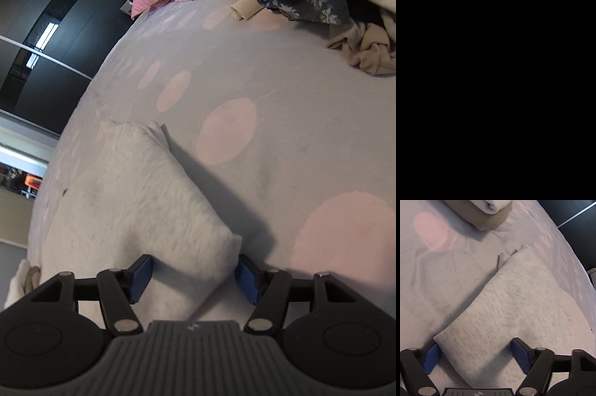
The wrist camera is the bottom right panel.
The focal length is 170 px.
- Determine whether the spot at pixel x=504, y=359 or the spot at pixel x=443, y=231 is closer to the camera.
- The spot at pixel x=504, y=359.
- How far away does the spot at pixel x=570, y=226 sit from the point where this was shot?
- 204.3 centimetres.
- how far away is the spot at pixel x=577, y=215 from the camera in this shot
- 193.7 centimetres.
- how about the spot at pixel x=470, y=393, is it farther than 10 centimetres from the camera
- No.
